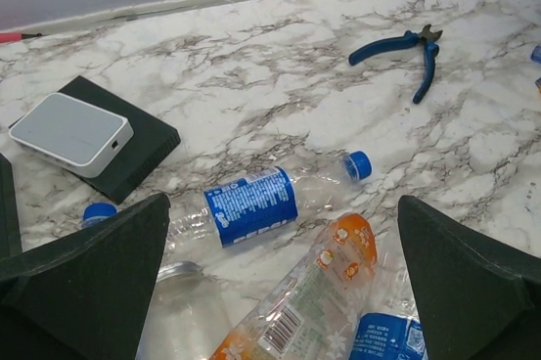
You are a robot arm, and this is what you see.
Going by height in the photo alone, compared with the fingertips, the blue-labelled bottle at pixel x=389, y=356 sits lower.
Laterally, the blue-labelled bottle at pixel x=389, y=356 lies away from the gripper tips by 7 cm right.
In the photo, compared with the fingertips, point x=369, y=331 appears lower.
